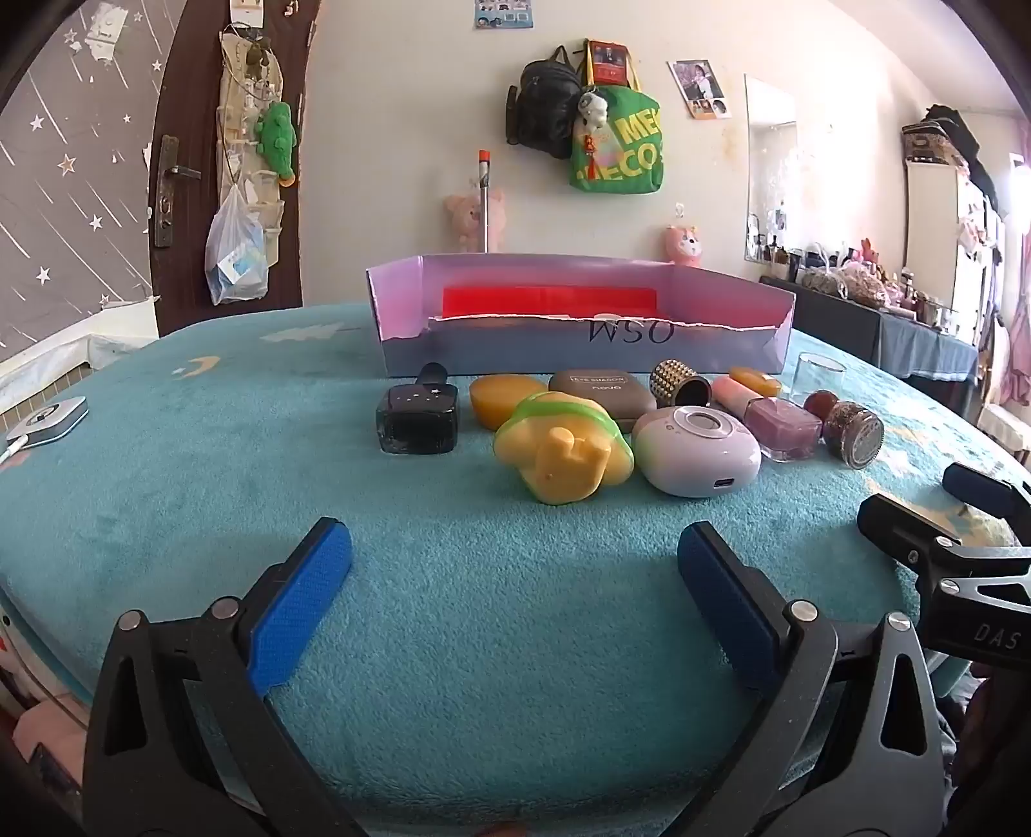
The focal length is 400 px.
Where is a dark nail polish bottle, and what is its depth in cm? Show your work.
Pixel: (417, 416)
Opposite edges: (377, 408), (457, 408)
Size in pixels = 457 - 377 = 80 px
Physical size ≈ 3.4 cm
Depth = focal length × physical size / size in pixels = 400 × 3.4 / 80 = 17.0 cm
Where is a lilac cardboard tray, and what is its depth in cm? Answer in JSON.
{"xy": [499, 341], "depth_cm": 23.1}
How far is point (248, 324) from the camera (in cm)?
43.0
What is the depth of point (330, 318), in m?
0.433
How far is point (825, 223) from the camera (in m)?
1.278
